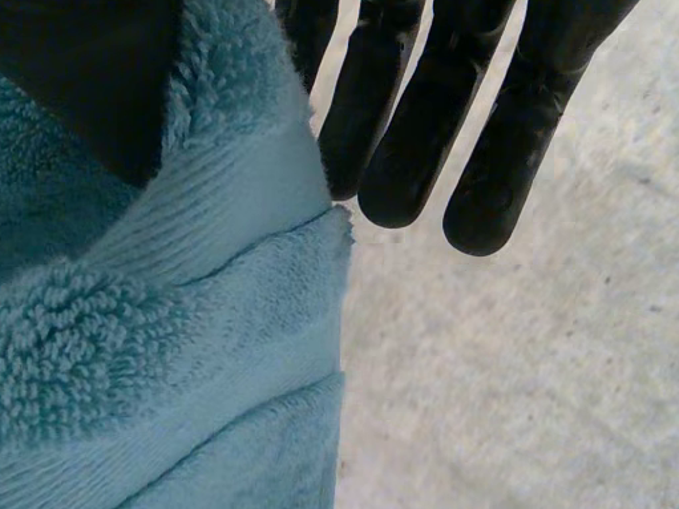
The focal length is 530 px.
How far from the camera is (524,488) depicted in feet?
2.046

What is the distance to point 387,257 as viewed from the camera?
0.668 m

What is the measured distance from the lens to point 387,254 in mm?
668

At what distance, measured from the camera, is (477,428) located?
63.7 cm

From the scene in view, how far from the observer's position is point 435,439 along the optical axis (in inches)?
25.46

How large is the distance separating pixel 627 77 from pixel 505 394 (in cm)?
39.9

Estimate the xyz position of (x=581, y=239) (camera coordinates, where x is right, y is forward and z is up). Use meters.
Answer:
(0.282, 0.622, 0.017)

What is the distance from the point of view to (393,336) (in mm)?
662

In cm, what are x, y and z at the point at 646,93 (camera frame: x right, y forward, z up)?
(35.6, 61.4, 18.7)

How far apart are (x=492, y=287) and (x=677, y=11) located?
384 mm

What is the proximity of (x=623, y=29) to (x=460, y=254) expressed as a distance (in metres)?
0.326

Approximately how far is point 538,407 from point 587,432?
58 mm

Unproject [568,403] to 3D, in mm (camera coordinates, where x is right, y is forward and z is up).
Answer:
(263, 617, -171)

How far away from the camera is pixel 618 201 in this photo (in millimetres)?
616

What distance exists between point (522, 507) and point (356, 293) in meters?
0.314

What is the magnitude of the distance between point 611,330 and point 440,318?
192mm

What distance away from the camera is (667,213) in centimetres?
60.4

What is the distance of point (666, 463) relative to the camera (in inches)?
23.36
